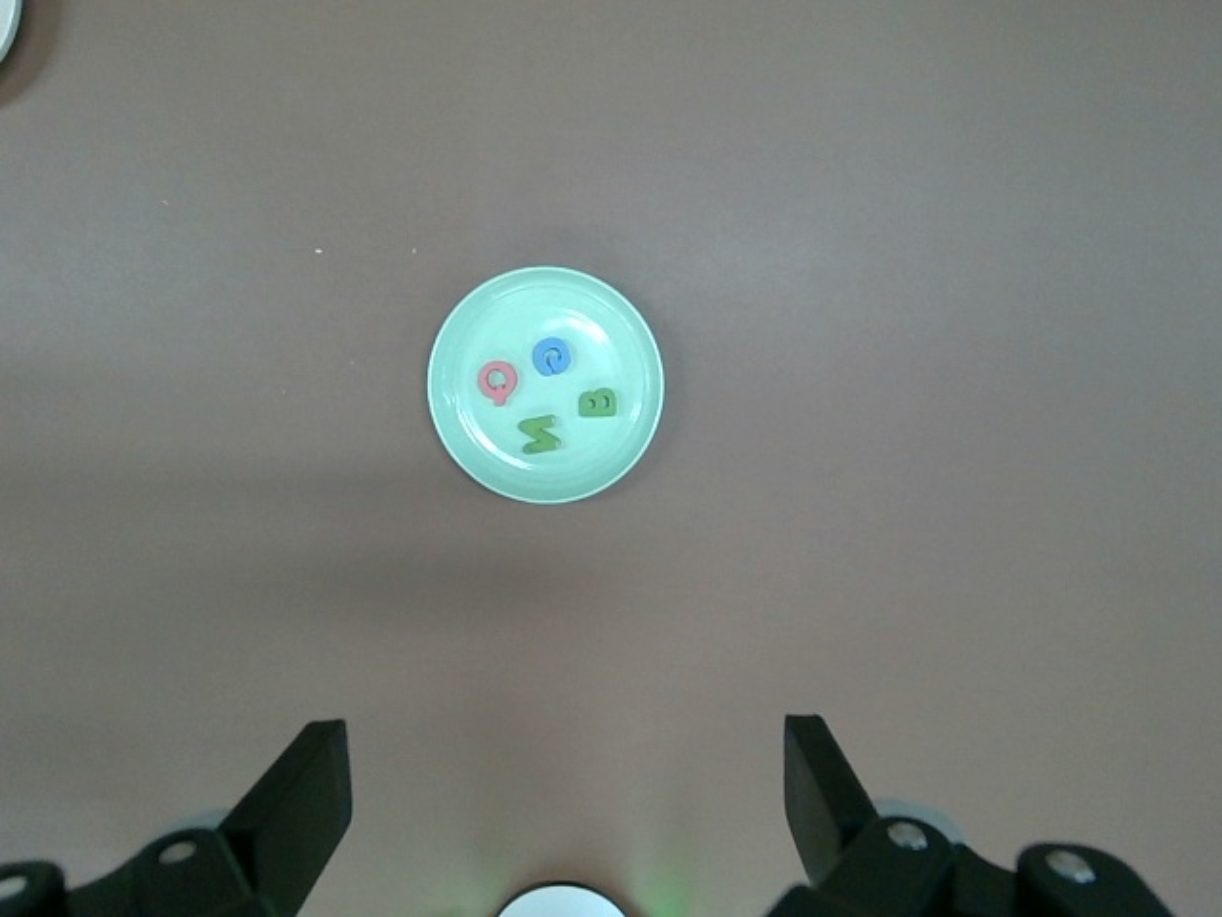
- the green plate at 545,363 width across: 0.198 metres
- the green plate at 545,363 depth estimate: 0.636 metres
